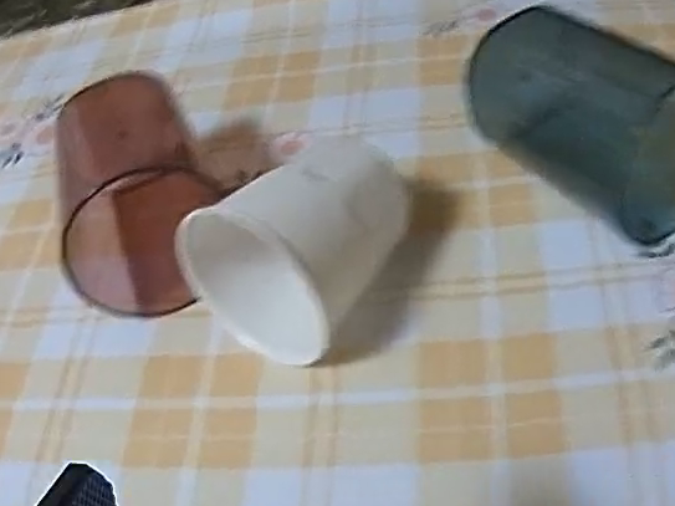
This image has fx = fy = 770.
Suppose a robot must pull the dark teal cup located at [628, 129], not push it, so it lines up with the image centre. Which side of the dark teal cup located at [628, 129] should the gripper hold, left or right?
left
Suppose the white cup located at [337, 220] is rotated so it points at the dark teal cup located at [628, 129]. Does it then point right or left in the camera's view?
right
